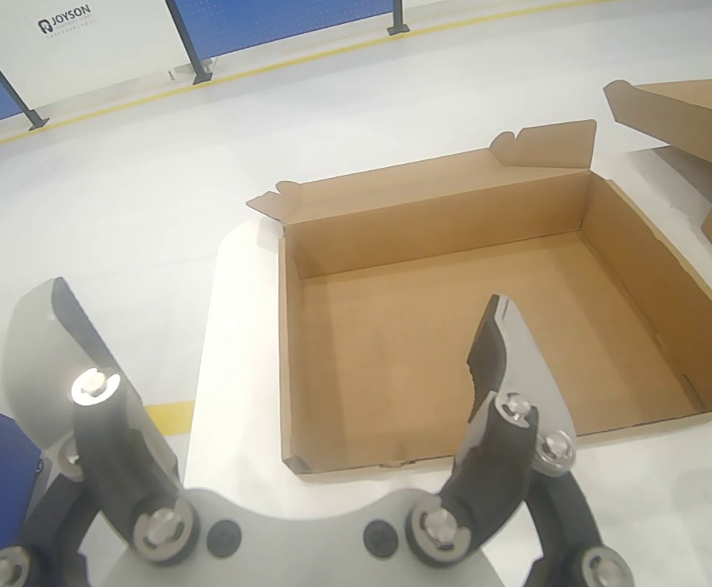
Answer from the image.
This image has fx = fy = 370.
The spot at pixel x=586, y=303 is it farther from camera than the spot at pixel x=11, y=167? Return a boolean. false
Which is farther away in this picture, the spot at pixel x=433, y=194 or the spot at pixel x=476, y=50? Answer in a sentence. Depth comparison of the spot at pixel x=433, y=194 and the spot at pixel x=476, y=50: the farther is the spot at pixel x=476, y=50.
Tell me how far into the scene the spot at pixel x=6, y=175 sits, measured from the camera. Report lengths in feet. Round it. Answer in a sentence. From the viewpoint of this photo, the spot at pixel x=6, y=175 is 8 feet away.
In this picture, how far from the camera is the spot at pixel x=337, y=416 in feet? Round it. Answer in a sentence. The distance from the camera to the spot at pixel x=337, y=416 is 1 foot.
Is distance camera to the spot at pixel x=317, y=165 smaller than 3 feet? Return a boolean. false
